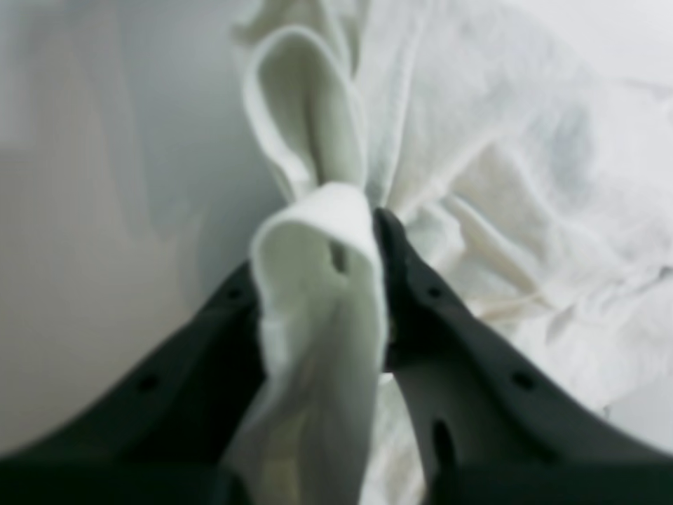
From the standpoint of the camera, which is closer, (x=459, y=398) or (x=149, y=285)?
(x=459, y=398)

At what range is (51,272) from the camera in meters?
0.09

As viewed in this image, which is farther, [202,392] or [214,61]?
[214,61]

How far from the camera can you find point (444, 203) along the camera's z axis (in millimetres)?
132

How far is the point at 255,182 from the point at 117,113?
35mm

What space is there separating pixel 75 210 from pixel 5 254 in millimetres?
17

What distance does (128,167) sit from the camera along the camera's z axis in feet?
0.30

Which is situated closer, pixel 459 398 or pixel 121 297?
pixel 459 398

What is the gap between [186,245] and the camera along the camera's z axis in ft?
0.33

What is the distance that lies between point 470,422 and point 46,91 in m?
0.11

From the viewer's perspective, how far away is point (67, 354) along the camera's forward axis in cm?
9.3

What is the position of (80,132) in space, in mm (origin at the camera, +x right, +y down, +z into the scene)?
(-58, -27, 87)

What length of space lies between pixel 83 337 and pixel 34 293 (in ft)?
0.05

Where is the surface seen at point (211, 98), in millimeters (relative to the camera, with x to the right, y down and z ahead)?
(-32, -39, 97)

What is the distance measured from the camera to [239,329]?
81 mm

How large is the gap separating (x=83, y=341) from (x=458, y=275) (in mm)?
117

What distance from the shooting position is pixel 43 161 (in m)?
0.09

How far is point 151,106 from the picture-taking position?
9.2cm

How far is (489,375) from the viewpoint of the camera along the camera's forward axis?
6.2cm

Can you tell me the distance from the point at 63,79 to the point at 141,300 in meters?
0.05

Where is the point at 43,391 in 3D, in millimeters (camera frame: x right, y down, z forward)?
(-71, 34, 92)
